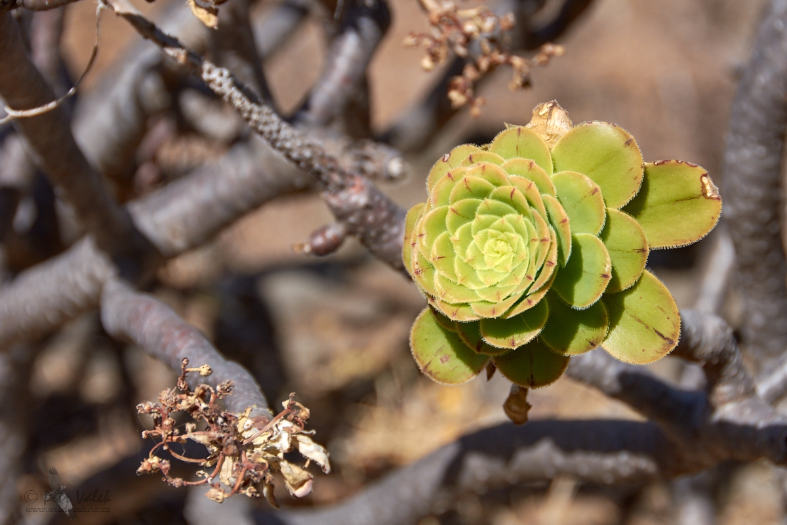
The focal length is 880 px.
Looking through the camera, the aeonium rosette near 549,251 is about 26.4 centimetres away.
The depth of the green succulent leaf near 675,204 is 27.9 centimetres.
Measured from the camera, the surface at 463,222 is 28.1 centimetres away.
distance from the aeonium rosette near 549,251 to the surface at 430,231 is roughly 3.8 centimetres
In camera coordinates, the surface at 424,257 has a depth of 27.5 centimetres.
